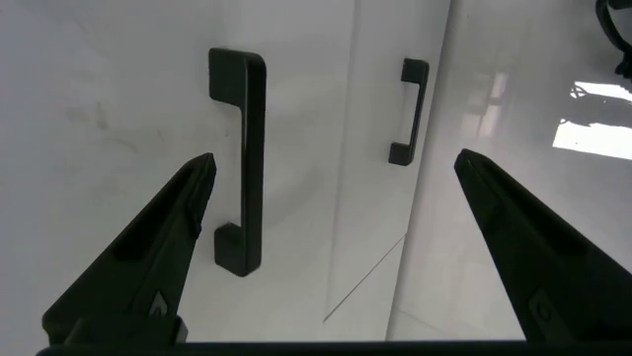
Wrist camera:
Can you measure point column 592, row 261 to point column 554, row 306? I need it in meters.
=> 0.014 m
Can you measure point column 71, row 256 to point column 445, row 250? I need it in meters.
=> 0.498 m
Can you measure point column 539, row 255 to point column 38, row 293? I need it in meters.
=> 0.179 m
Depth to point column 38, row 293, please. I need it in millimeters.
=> 131 mm
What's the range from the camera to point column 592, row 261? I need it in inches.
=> 3.0 in
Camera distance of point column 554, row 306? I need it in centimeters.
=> 7.7 cm
